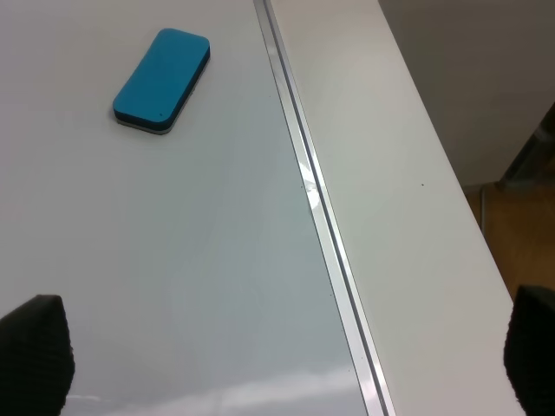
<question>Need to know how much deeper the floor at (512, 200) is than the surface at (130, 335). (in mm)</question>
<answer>1192 millimeters</answer>
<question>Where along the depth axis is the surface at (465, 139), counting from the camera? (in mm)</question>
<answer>1183 millimeters</answer>
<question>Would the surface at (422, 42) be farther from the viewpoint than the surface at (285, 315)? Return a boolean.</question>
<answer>True</answer>
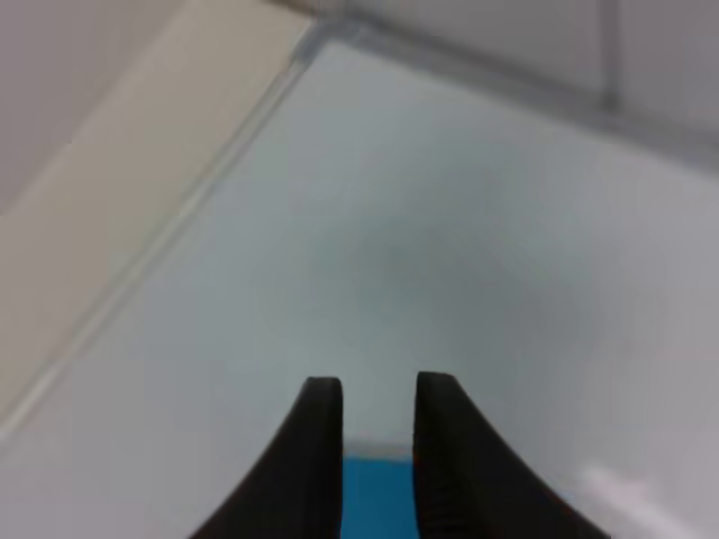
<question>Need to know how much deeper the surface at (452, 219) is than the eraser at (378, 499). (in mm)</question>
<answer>65 millimeters</answer>
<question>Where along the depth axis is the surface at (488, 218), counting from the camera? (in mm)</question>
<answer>431 millimeters</answer>
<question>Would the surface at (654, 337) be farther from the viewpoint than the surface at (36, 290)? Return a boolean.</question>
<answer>False</answer>
